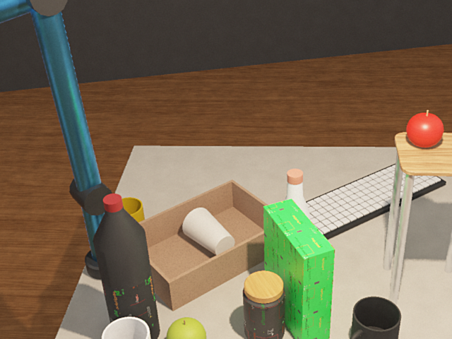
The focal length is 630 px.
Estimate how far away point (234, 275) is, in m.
1.291
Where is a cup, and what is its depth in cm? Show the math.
Pixel: (207, 231)
Edges: (198, 242), (218, 222)
Span in pixels = √((218 - 198)² + (242 - 222)²) = 28 px
True span ≈ 6.0 cm
Depth = focal length · true span / span in pixels = 630 · 6.0 / 28 = 135.0 cm
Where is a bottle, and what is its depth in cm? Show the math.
Pixel: (125, 266)
Edges: (100, 271), (150, 263)
Span in pixels = √((150 - 100)² + (271 - 263)²) = 51 px
True span ≈ 8.5 cm
Depth = focal length · true span / span in pixels = 630 · 8.5 / 51 = 105.0 cm
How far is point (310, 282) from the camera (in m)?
1.047
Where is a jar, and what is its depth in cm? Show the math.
Pixel: (263, 306)
Edges: (243, 305), (284, 305)
Span in pixels = 284 - 243 = 41 px
True span ≈ 7.2 cm
Depth = focal length · true span / span in pixels = 630 · 7.2 / 41 = 110.6 cm
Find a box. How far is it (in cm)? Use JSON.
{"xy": [300, 268], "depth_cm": 103.6}
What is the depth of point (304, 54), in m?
3.658
